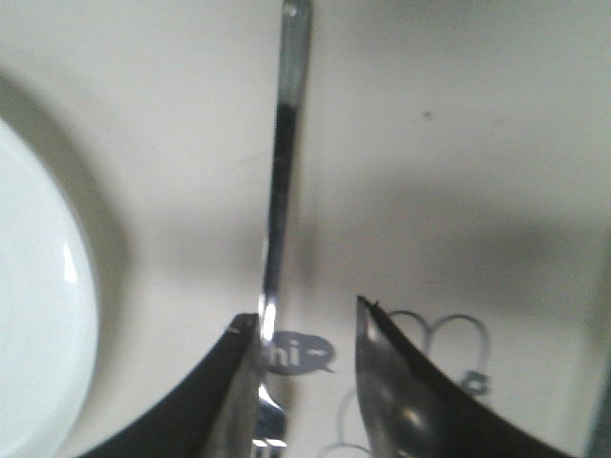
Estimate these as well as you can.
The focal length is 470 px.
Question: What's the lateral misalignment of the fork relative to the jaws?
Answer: Left by 16 millimetres.

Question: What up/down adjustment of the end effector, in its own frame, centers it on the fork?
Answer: Down by 73 millimetres.

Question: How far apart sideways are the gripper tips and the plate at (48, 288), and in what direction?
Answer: Left by 96 millimetres.

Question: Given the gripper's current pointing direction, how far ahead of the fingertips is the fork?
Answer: 47 millimetres.

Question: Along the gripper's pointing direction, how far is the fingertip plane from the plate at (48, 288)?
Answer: 54 millimetres.

